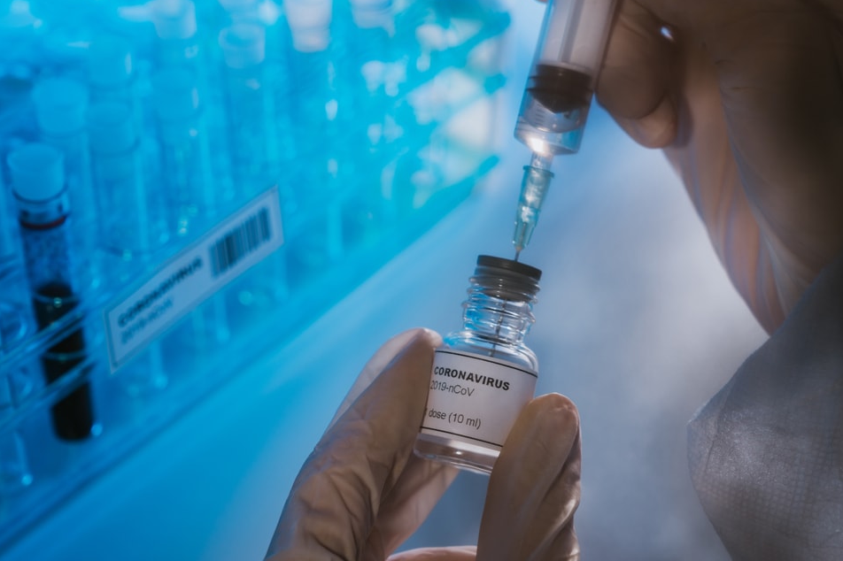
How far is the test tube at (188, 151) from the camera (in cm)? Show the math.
Edges: (174, 65), (193, 230)
True span ≈ 5.2 cm
Span in pixels = √((193 − 174)² + (230 − 65)²) = 166 px
Focal length ≈ 1790 px
Distance = focal length × true span ÷ span in pixels = 1790 × 5.2 ÷ 166 = 56.1 cm
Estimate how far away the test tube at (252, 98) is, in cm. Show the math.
Edges: (238, 22), (258, 187)
True span ≈ 5.3 cm
Span in pixels = √((258 − 238)² + (187 − 22)²) = 166 px
Distance = focal length × true span ÷ span in pixels = 1790 × 5.3 ÷ 166 = 57.2 cm
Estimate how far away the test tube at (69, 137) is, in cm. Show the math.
Edges: (57, 77), (85, 269)
True span ≈ 5.6 cm
Span in pixels = √((85 − 57)² + (269 − 77)²) = 194 px
Distance = focal length × true span ÷ span in pixels = 1790 × 5.6 ÷ 194 = 51.7 cm
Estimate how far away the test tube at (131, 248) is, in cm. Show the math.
Edges: (109, 99), (140, 396)
True span ≈ 8.9 cm
Span in pixels = √((140 − 109)² + (396 − 99)²) = 299 px
Distance = focal length × true span ÷ span in pixels = 1790 × 8.9 ÷ 299 = 53.3 cm
